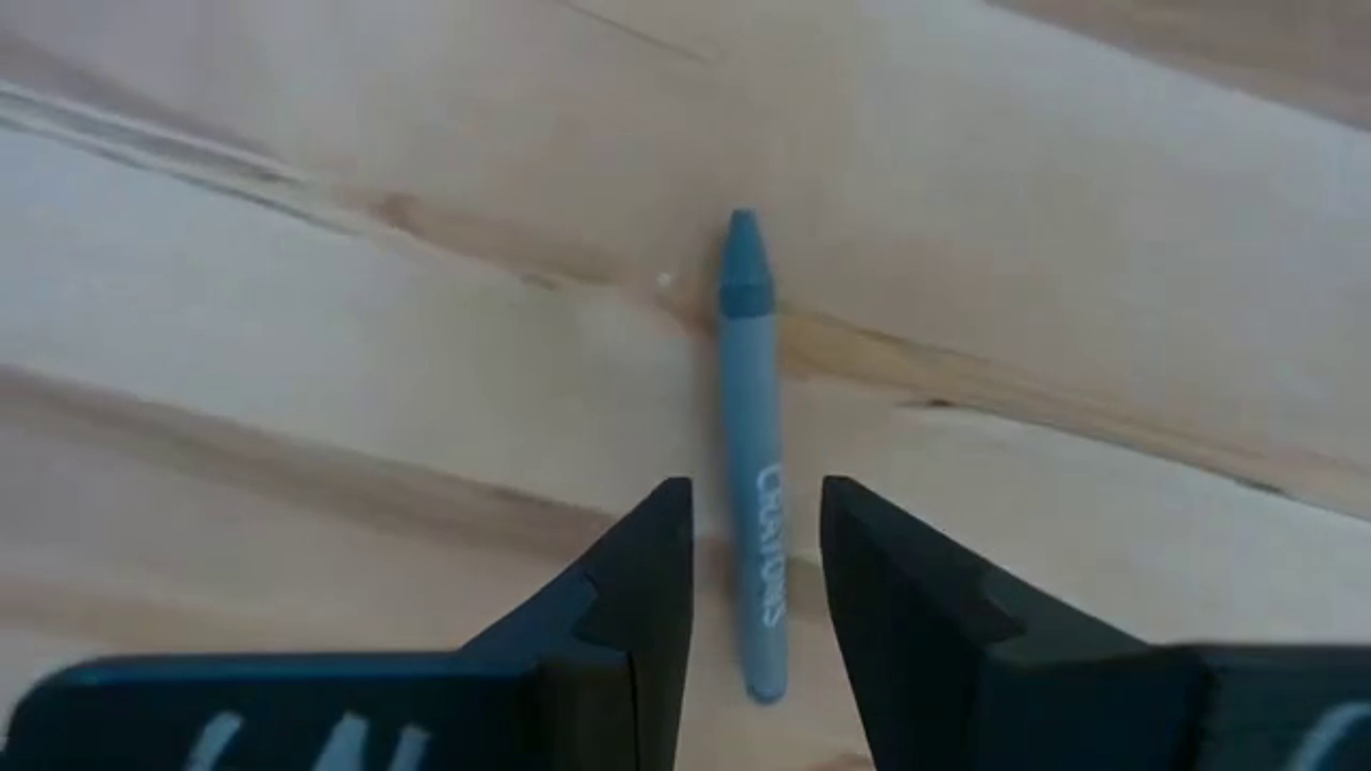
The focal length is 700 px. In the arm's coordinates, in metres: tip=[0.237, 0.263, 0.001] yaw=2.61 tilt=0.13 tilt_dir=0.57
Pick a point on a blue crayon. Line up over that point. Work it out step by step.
Blue crayon: at (748, 450)
Spot straight below the gripper: (766, 499)
Error right in the picture: about -0.003 m
Error up in the picture: about 0.009 m
Picture right, in the arm's axes = (cos(yaw), sin(yaw)) = (cos(2.61), sin(2.61)) = (-0.862, 0.507)
Picture up, in the arm's axes = (-sin(yaw), cos(yaw)) = (-0.507, -0.862)
Move = error right * picture right + error up * picture up = -0.003 * (-0.862, 0.507) + 0.009 * (-0.507, -0.862) = (-0.002, -0.009) m
Target = tip + move = (0.237, 0.263) + (-0.002, -0.009) = (0.235, 0.254) m
Length of the move = sqrt((-0.002)^2 + (-0.009)^2) = 0.009 m
Already lined up (within 0.02 m)? 0.009 < 0.02, so yes
